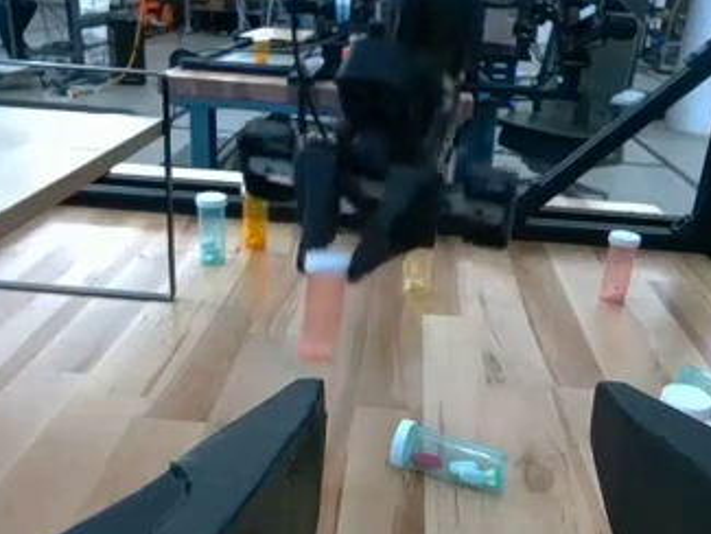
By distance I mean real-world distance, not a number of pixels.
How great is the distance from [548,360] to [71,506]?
0.331 m

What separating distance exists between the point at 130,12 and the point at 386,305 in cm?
471.7

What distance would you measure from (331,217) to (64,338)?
219 millimetres

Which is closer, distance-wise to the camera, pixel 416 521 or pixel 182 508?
pixel 182 508

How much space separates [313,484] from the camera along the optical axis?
9.5 centimetres

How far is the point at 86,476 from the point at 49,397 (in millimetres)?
88

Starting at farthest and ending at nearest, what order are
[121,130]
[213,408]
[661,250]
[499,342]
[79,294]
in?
1. [661,250]
2. [79,294]
3. [499,342]
4. [121,130]
5. [213,408]

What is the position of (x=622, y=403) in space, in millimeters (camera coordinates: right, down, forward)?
(36, 19, 93)

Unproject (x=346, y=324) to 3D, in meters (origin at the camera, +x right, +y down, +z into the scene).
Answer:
(-0.006, 0.046, 0.561)

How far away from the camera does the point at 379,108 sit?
43.6cm

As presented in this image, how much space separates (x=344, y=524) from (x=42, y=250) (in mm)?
450

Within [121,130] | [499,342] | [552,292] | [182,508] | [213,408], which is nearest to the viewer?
[182,508]

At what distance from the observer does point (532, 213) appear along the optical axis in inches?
29.72

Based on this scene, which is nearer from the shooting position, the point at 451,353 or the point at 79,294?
the point at 451,353

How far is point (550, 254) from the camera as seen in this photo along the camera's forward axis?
0.723 m

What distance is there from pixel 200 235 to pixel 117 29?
4599 mm

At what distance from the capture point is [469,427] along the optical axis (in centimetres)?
43.5

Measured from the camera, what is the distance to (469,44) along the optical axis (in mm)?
450

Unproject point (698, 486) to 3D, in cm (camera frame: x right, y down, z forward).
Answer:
(3.7, 2.4, 7.2)

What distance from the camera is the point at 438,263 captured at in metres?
0.690

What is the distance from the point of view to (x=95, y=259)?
0.662 metres

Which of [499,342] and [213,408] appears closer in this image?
[213,408]

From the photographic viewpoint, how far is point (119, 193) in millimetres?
797
